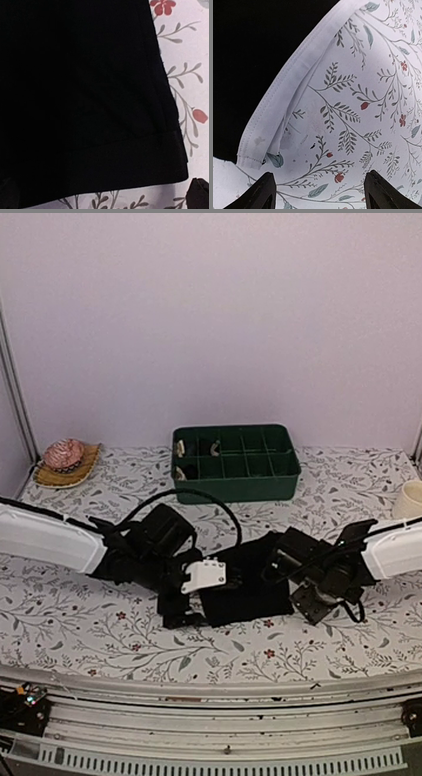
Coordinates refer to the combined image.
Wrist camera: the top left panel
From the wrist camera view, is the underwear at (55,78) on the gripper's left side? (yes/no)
Yes
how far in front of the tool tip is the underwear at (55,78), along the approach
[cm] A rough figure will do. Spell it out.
Six centimetres
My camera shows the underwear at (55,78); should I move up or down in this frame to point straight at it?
Up
